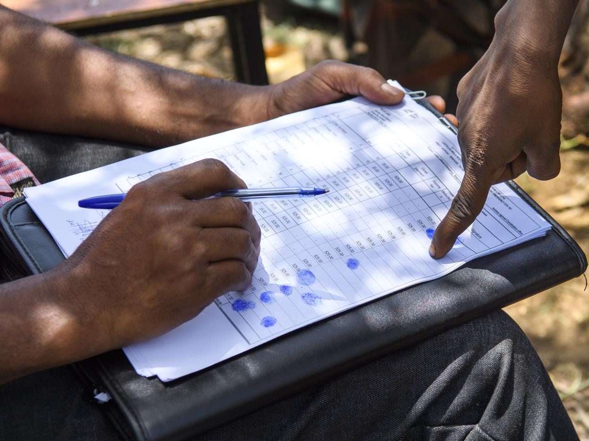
<question>Length of the blue ballpoint pen at (240, 194) (mm)? Roughly is fine.</question>
<answer>about 146mm</answer>
<question>Measure longest side of the printed table form at (311, 232). Give it in mm. Roughly is fine.</question>
<answer>about 272mm</answer>
<question>Measure how far the blue ballpoint pen at (240, 194) and the printed table form at (311, 232) are from each other. Give it in mm. Roughly is fine.</question>
<answer>about 49mm</answer>
